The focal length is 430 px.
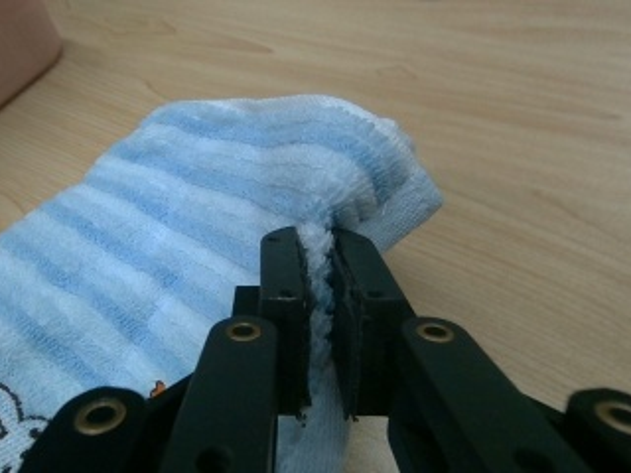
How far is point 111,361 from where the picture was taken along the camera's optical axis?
0.346ft

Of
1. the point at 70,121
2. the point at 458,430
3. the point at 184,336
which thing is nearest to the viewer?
the point at 458,430

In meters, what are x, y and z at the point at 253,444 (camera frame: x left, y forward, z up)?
(0.007, 0.048, -0.024)

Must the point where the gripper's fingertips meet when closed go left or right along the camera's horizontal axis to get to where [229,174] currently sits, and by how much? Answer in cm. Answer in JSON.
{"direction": "left", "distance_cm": 2.9}

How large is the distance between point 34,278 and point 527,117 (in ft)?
0.696

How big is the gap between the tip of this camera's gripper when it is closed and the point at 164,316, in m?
0.043

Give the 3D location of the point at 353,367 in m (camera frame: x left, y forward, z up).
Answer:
(-0.007, 0.079, -0.024)

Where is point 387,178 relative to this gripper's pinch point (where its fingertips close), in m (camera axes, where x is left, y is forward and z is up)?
(-0.022, 0.009, 0.023)

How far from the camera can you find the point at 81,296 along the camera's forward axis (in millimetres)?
121

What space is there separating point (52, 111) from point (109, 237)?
0.455ft

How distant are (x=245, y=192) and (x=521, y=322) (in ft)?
0.339

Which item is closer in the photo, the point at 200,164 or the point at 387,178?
the point at 387,178

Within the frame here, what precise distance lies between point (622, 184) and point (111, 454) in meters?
0.204

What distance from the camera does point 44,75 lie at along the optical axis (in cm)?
25.0

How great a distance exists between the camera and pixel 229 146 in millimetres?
162

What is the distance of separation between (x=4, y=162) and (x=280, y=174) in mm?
172

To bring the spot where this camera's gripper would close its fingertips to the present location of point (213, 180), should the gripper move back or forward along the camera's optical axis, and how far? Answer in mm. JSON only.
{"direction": "forward", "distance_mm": 43}

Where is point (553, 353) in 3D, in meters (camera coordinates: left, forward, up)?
(-0.076, 0.146, -0.038)

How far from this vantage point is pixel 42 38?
23.9cm

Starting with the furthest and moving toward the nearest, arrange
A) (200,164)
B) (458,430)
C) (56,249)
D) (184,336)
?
(200,164) > (56,249) > (184,336) > (458,430)

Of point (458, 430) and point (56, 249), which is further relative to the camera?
point (56, 249)

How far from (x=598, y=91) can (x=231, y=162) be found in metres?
0.178

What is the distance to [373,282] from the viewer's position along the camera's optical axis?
0.270ft

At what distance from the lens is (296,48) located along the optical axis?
24.8cm

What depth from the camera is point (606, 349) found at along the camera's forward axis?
0.146 metres

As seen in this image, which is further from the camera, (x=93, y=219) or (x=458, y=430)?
(x=93, y=219)

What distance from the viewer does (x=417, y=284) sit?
0.161 metres
